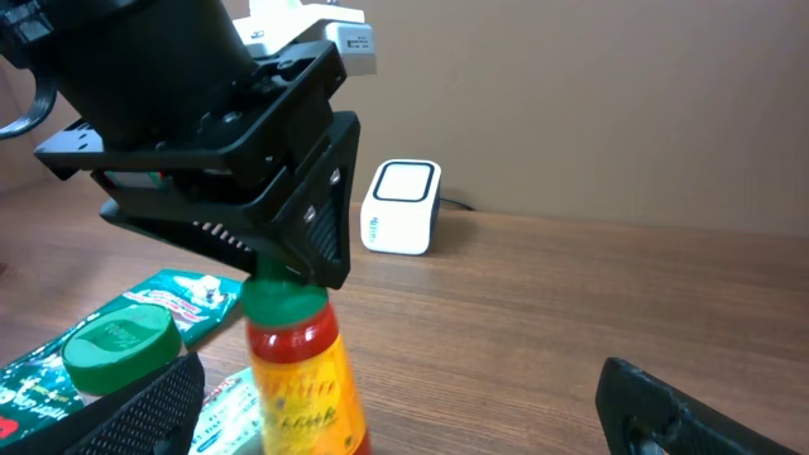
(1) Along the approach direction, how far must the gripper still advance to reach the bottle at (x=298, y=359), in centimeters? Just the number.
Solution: 7.3
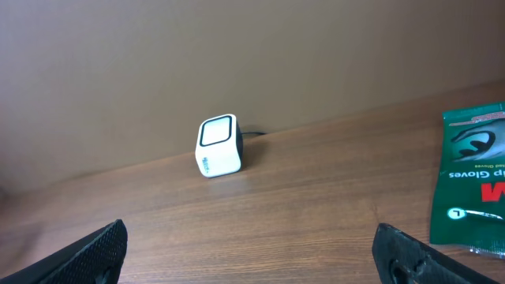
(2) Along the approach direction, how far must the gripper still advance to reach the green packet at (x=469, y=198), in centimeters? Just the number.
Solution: 16.2
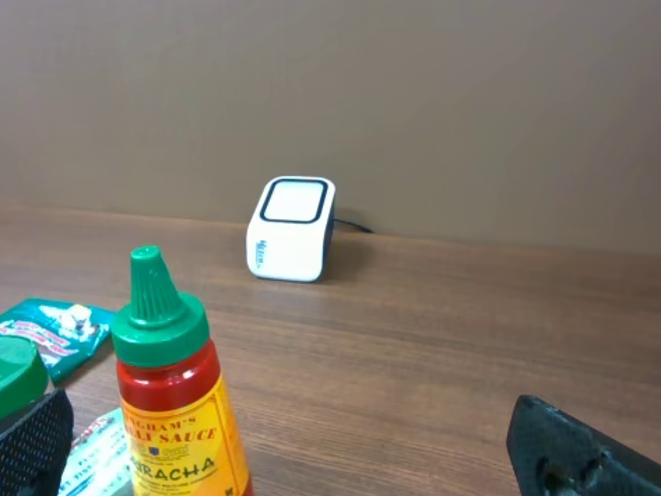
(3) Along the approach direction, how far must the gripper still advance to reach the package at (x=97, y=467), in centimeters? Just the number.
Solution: 11.2
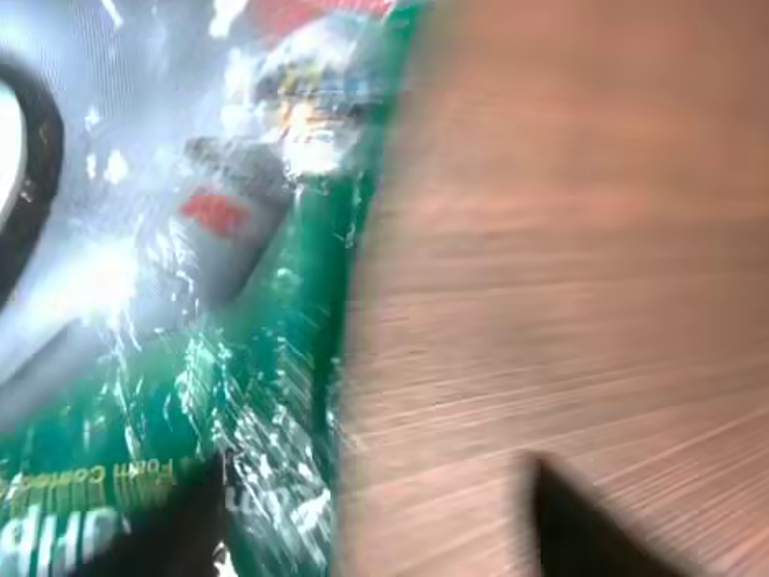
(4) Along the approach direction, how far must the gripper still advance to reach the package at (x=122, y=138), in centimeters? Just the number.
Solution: 4.1
